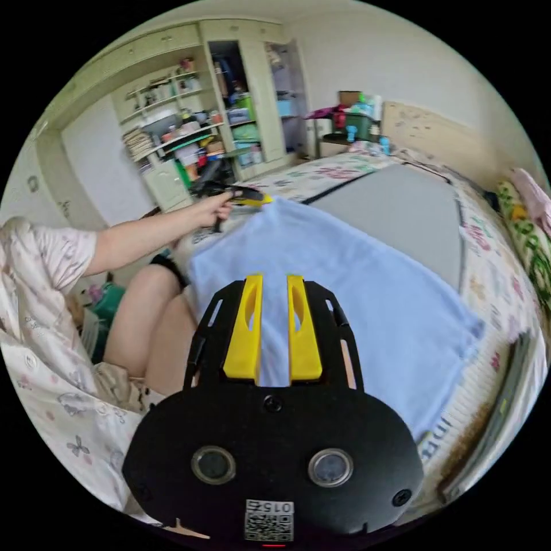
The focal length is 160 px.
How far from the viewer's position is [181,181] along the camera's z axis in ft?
7.755

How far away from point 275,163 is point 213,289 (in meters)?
3.857

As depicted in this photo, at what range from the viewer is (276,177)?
1037 millimetres

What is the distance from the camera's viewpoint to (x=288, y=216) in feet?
1.900

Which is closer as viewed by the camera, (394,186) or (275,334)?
(275,334)

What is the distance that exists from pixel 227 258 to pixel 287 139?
433.3 cm

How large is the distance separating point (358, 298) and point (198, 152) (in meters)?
3.836

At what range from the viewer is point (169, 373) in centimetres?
31.7

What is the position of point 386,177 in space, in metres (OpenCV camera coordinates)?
(0.772, -0.727, 0.840)

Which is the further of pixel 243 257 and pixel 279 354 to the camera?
pixel 243 257

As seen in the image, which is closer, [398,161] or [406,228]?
[406,228]

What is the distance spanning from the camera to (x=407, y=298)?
0.325 metres

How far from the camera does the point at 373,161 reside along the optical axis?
1.176m

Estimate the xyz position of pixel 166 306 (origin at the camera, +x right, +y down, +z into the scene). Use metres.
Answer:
(-0.370, 0.081, 0.469)

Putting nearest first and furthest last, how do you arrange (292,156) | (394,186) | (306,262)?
(306,262) → (394,186) → (292,156)

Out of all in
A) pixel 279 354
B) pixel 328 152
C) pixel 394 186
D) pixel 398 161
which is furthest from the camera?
pixel 328 152

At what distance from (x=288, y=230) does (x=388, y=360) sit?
46.2cm

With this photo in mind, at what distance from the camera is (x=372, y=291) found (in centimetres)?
35.0

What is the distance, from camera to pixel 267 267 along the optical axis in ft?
1.428

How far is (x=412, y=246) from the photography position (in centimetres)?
40.8

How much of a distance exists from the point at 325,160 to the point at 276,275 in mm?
1471

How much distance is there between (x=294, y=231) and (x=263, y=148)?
3.522 meters

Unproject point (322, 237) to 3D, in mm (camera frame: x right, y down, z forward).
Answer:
(144, -138, 478)
